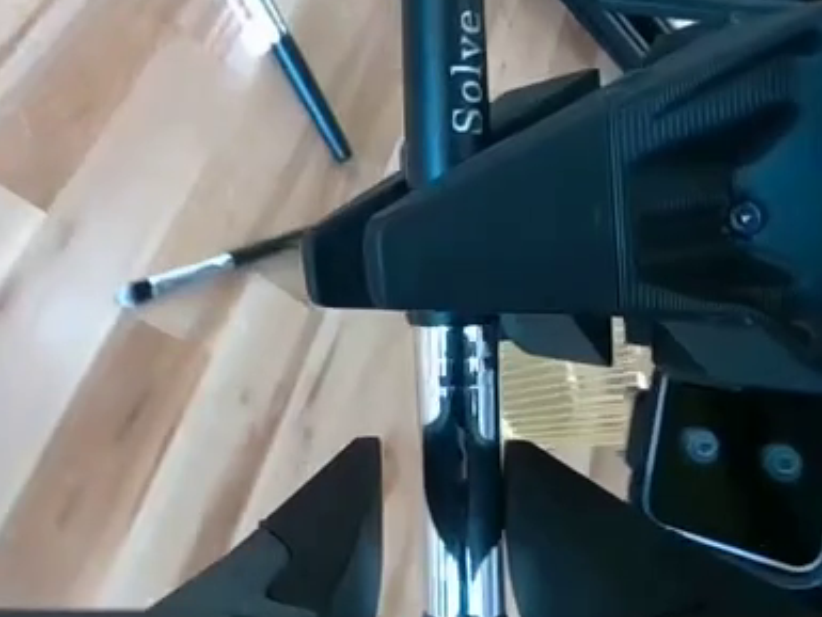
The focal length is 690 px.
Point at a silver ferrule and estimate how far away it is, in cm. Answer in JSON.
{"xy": [457, 349], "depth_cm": 9.4}
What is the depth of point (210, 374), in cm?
31.2
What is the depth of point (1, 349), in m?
0.262
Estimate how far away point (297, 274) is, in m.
0.349
